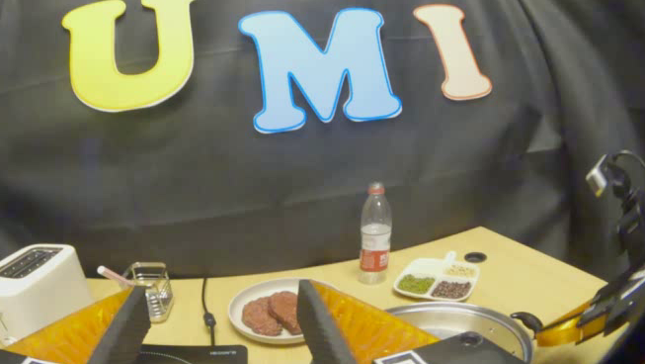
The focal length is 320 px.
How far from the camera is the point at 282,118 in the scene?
27.26 inches

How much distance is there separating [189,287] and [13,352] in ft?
2.198

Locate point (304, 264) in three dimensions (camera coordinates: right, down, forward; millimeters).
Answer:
(-34, 234, 775)

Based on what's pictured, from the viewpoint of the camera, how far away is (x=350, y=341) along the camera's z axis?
103 millimetres

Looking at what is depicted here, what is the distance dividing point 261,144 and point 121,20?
0.485 m

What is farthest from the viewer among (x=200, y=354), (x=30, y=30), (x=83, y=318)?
(x=30, y=30)

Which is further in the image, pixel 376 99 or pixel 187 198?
pixel 376 99

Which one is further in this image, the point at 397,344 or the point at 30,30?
the point at 30,30

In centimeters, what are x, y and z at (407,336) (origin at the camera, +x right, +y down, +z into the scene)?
(3.7, 6.4, 10.3)

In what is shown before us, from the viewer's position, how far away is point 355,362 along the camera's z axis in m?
0.087

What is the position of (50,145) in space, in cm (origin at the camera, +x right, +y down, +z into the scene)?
(-60.6, -8.3, 51.6)

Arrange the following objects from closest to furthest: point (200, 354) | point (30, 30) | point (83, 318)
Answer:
point (83, 318) < point (200, 354) < point (30, 30)

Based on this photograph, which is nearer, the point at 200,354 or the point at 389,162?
the point at 200,354

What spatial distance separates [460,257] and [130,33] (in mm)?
993

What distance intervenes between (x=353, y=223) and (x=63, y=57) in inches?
33.32

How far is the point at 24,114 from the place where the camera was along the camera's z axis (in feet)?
1.552

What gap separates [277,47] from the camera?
25.84 inches

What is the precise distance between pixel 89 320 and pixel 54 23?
836 millimetres

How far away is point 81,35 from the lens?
0.499 meters

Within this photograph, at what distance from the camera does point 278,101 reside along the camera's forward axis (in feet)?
2.235

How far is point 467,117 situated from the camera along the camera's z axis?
0.831m

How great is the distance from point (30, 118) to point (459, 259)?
109.9 centimetres

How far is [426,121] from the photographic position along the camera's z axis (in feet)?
2.601
